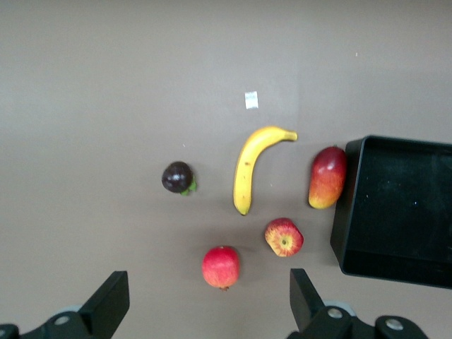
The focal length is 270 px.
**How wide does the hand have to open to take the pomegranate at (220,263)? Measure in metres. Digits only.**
0.071

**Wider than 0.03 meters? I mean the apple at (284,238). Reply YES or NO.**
YES

